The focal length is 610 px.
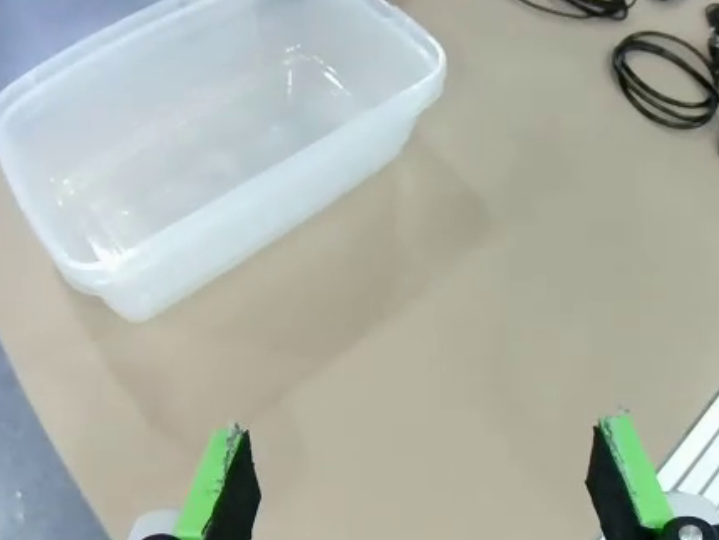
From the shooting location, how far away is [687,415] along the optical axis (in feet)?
1.499

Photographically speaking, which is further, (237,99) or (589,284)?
(237,99)

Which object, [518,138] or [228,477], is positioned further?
[518,138]

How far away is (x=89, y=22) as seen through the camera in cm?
190.5

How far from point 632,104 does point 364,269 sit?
1.270 feet

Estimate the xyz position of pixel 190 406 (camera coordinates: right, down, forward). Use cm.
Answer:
(-12.5, 9.8, 42.5)

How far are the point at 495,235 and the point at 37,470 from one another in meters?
1.204

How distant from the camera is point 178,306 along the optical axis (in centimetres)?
46.1

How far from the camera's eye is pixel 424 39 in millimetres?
466

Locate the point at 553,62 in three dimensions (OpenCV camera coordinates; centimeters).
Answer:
(21.9, -24.0, 64.7)

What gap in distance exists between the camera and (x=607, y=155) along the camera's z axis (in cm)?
58.6

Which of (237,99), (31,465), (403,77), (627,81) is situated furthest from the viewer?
(31,465)

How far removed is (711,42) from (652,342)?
51.1cm

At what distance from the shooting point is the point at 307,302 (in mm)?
474

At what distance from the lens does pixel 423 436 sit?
43.2 centimetres

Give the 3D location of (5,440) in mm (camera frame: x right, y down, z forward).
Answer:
(-846, 389, 1233)

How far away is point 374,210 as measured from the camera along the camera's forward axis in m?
0.522

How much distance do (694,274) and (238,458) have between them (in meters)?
0.533

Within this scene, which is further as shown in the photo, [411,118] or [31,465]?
[31,465]

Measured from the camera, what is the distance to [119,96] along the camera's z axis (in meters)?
0.487

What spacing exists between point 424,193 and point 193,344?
0.238 meters

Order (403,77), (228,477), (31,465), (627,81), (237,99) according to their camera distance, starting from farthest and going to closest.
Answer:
(31,465), (627,81), (237,99), (403,77), (228,477)
